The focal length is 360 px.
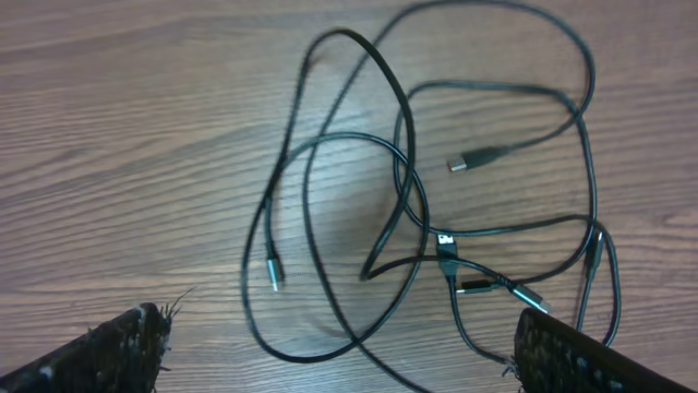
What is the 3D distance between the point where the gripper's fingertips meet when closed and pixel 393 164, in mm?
224

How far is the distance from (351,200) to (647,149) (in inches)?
10.05

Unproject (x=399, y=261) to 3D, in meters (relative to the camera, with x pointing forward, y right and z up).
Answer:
(0.286, 0.043, -0.054)

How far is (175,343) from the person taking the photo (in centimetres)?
32.4

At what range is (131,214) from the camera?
0.32 m

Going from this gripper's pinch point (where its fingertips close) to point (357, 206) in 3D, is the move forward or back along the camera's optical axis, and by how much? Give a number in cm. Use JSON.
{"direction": "forward", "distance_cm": 21.5}

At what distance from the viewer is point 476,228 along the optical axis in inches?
12.09

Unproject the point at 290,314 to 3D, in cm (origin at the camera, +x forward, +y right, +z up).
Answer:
(31.8, -5.0, -10.8)

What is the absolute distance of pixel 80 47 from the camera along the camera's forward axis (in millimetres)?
310

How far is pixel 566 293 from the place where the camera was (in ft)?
1.01

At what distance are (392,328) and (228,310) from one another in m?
0.15

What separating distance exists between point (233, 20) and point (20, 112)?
21.2 centimetres

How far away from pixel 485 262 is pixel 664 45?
233 mm

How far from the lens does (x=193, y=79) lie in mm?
308

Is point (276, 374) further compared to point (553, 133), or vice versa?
point (276, 374)

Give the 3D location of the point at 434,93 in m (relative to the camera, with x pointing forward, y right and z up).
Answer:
(0.301, 0.075, 0.086)

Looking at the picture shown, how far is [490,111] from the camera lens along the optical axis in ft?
0.99

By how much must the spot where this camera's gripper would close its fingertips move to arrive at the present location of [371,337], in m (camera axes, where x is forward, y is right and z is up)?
(0.222, 0.023, -0.094)

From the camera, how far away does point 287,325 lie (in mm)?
319

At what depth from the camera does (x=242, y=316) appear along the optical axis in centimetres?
32.0

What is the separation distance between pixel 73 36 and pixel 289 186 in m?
0.23

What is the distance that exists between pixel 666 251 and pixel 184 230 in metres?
0.42

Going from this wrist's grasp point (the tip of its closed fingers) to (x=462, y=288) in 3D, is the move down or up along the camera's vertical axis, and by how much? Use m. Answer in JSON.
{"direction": "down", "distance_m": 0.047}
